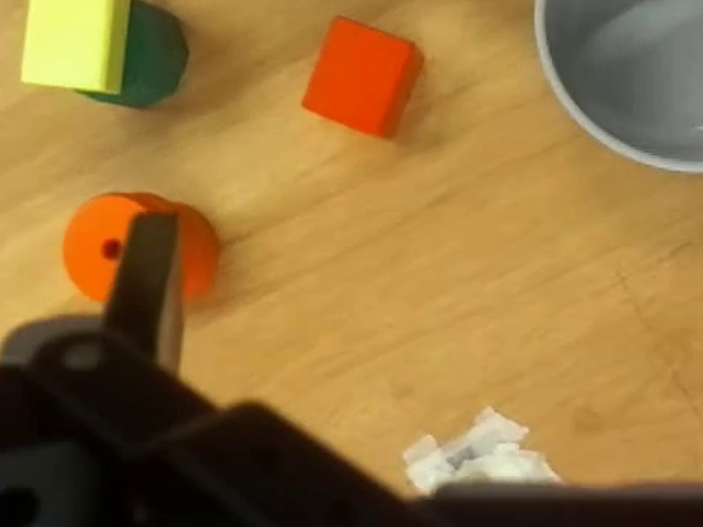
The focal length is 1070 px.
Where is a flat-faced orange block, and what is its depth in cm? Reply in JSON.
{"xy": [368, 64], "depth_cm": 34.1}
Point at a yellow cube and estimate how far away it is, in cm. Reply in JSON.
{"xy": [77, 6], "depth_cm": 33.1}
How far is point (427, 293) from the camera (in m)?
0.365
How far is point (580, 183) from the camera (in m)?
0.355
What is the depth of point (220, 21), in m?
0.389
